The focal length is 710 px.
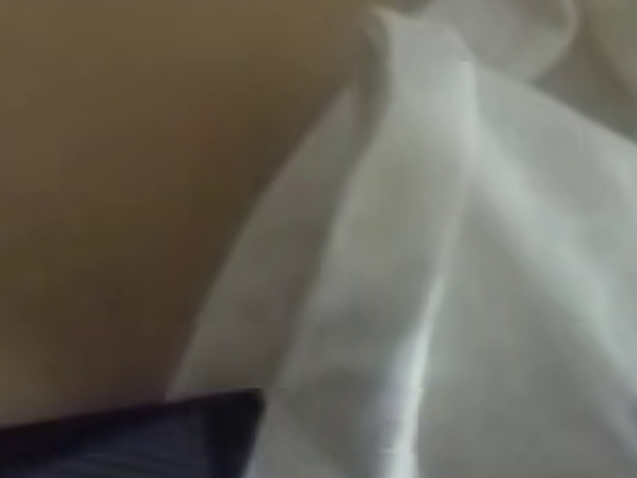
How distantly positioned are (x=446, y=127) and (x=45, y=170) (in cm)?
7.1

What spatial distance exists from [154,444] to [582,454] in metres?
0.066

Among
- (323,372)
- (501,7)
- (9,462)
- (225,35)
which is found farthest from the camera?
(501,7)

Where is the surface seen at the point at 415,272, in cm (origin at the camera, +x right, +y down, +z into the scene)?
(1.3, 0.5, 9.5)

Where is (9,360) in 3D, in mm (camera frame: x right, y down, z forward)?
(-54, 20, 112)

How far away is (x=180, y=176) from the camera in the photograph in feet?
0.431

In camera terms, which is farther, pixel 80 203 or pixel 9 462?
pixel 80 203

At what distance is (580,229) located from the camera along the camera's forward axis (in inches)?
4.27

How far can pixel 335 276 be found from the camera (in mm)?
95

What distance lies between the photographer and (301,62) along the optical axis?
147mm

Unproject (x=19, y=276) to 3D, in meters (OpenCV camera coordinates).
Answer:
(-0.053, 0.006, 0.115)

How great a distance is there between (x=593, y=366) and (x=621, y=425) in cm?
1.1

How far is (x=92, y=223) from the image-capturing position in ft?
0.402

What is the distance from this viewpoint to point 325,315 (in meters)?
0.095

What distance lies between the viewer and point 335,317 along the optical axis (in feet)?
0.313

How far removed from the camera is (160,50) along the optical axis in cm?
13.3

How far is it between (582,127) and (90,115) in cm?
8.9

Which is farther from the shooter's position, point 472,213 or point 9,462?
point 472,213

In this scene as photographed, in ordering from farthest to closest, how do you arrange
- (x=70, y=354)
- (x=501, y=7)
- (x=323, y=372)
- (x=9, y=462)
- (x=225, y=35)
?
(x=501, y=7) → (x=225, y=35) → (x=70, y=354) → (x=323, y=372) → (x=9, y=462)

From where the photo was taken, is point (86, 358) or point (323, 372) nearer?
point (323, 372)

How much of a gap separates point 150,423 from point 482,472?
53 millimetres

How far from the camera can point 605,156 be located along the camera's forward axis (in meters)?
0.115

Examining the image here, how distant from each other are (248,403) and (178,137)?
5.7cm
